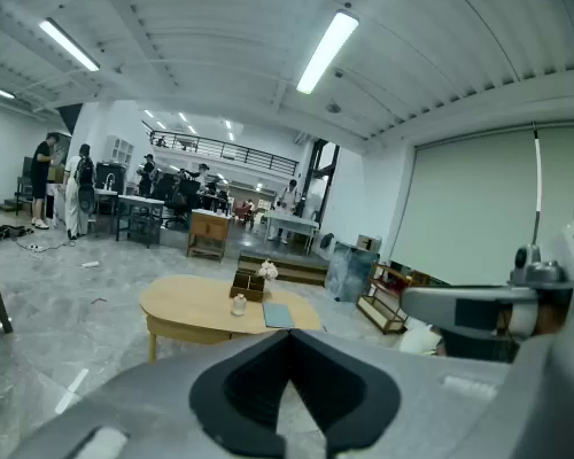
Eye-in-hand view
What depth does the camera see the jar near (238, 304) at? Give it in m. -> 0.77
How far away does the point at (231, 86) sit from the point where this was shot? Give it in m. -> 2.21
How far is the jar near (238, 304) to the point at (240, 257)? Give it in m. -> 2.00
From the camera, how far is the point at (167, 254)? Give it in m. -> 2.27
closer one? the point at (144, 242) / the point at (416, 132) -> point at (416, 132)
